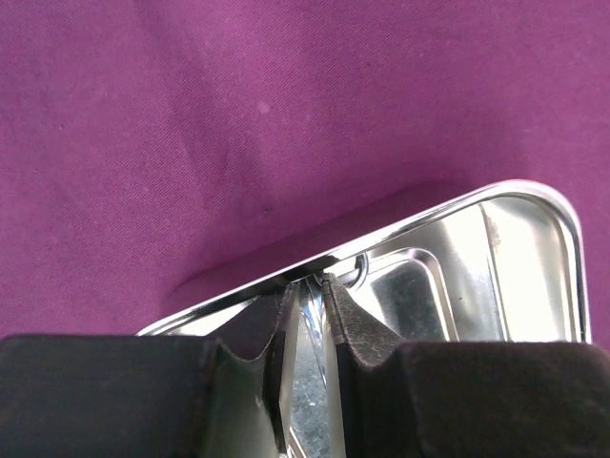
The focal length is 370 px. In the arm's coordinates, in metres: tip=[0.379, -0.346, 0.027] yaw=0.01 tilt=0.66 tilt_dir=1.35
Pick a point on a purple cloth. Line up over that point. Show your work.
Purple cloth: pixel (181, 134)
Going straight down, the gripper lands at: (308, 278)
Error right in the image ≈ -0.046 m
Error up in the image ≈ 0.055 m
Image right, in the arm's axes = (cos(yaw), sin(yaw)) = (cos(0.01), sin(0.01)) = (1.000, 0.010)
Image up, in the arm's axes = (-sin(yaw), cos(yaw)) = (-0.010, 1.000)
Move = error right * image right + error up * image up = -0.046 * (1.000, 0.010) + 0.055 * (-0.010, 1.000) = (-0.047, 0.055) m
New position = tip + move = (0.379, -0.346) + (-0.047, 0.055) = (0.332, -0.291) m
Distance to move = sqrt((-0.047)^2 + 0.055^2) = 0.072 m
Lined up already (within 0.02 m)? 0.072 >= 0.02, so no
